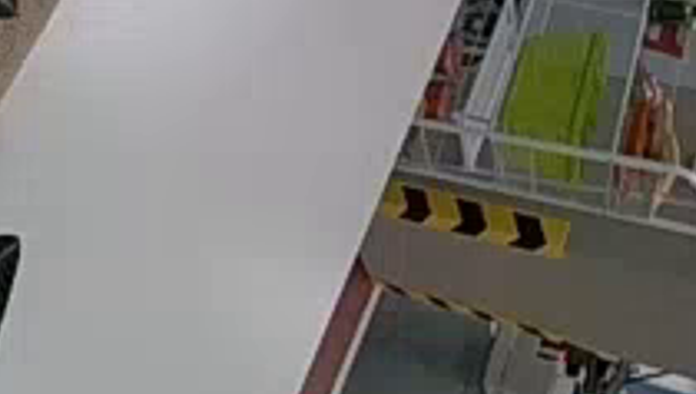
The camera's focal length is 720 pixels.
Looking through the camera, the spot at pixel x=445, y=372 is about 4.986 m away.
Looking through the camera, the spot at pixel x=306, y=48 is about 0.460 m away.
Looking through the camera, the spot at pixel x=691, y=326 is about 2.420 m away.
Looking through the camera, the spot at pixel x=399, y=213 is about 2.507 m away.
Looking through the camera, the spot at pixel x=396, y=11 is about 0.589 m away.
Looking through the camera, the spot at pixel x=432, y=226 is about 2.491 m away.
